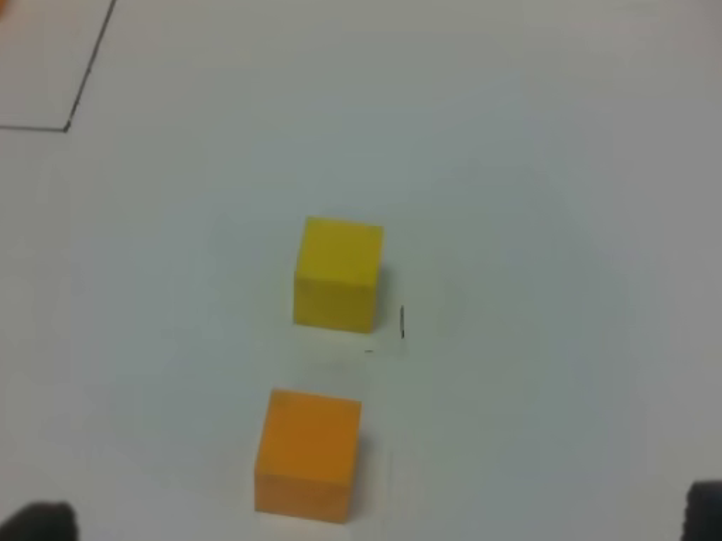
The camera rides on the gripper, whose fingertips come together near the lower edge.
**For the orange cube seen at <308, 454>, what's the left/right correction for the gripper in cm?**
1 cm left to line up with the orange cube seen at <308, 454>.

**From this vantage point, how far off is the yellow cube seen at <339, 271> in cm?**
It's roughly 42 cm from the lens.

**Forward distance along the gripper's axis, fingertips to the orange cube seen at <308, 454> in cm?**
The orange cube seen at <308, 454> is 21 cm ahead.

